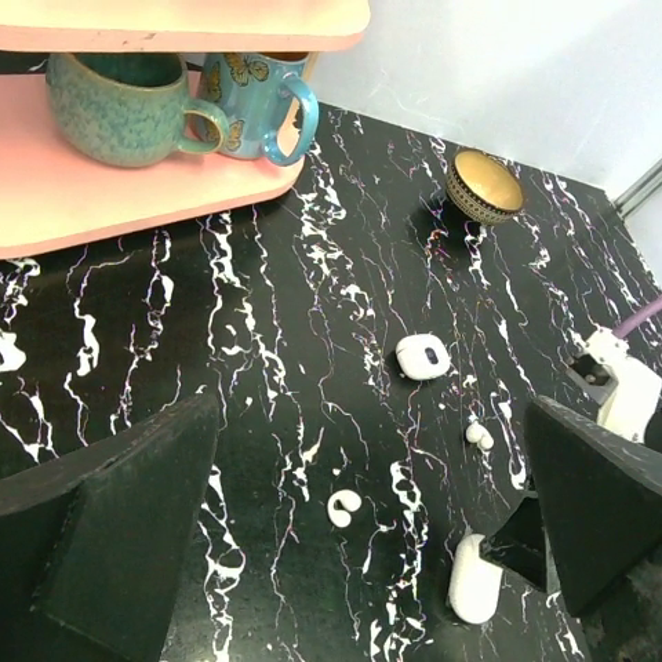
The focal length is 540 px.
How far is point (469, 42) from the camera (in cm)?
68.4
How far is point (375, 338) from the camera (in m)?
0.531
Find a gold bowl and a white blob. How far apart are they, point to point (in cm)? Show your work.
Gold bowl: at (483, 189), depth ~ 70.9 cm
White blob: at (475, 585), depth ~ 41.0 cm
Offset in the image plane ~ 39.0 cm
Depth offset = 70.9 - 41.0 = 29.9 cm
Total distance = sqrt(offset in the image plane**2 + depth offset**2) = sqrt(39.0**2 + 29.9**2) = 49.1 cm
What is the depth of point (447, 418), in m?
0.516
